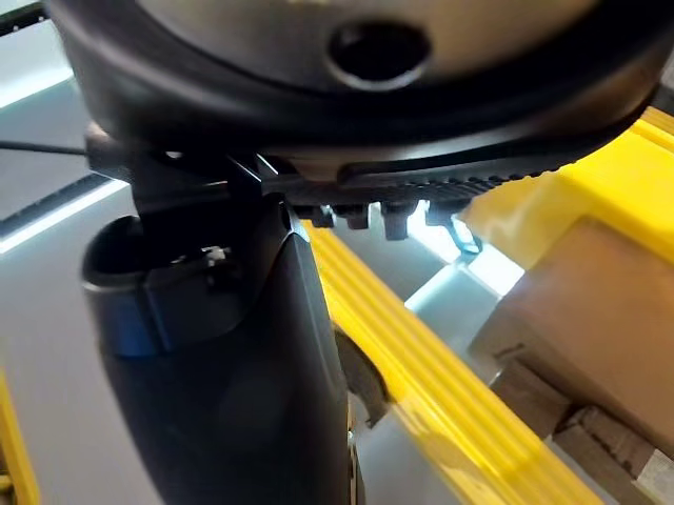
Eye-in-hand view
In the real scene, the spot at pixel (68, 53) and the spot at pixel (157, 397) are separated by 5.6 cm, point to point.
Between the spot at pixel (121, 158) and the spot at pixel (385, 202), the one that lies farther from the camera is the spot at pixel (385, 202).
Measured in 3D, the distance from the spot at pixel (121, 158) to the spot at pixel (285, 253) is 3.5 cm.
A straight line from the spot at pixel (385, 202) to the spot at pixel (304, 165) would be 2.8 cm long.
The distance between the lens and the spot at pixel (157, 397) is 5.2 cm.
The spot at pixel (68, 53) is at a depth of 4.8 cm.
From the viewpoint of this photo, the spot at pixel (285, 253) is 6.3 cm away.
